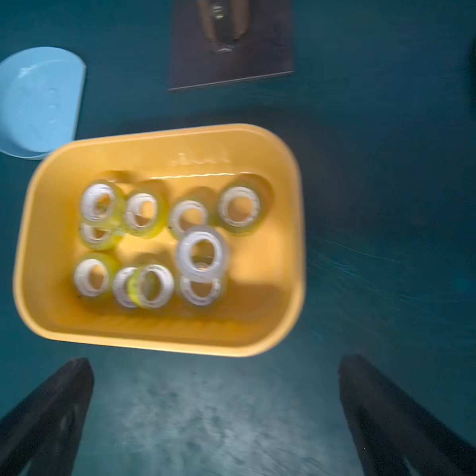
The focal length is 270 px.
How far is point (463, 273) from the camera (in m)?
0.219
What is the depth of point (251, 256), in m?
0.258
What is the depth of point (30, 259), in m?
0.248
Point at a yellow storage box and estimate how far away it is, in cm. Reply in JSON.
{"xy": [26, 263], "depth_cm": 24.5}
